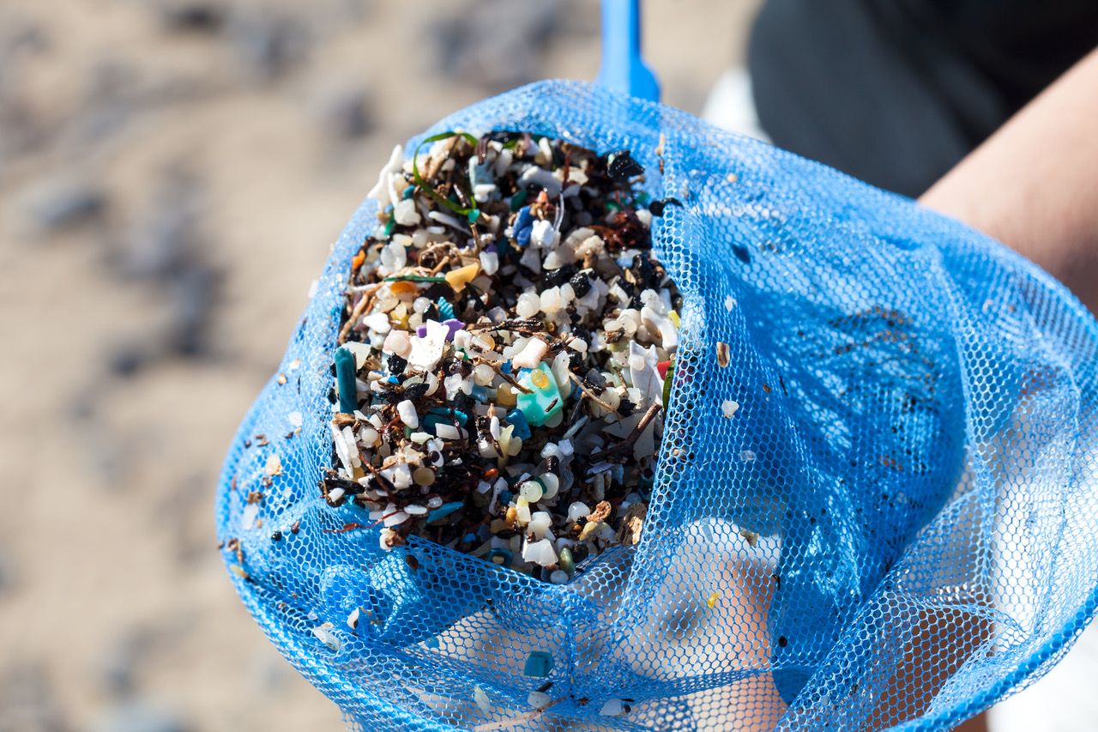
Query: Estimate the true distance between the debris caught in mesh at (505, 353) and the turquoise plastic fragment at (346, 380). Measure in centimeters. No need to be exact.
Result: around 3 centimeters
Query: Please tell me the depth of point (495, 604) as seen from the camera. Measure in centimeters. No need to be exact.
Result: around 30 centimeters
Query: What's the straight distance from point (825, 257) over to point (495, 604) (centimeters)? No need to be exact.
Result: around 11 centimeters
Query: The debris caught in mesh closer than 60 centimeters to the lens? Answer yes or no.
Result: yes
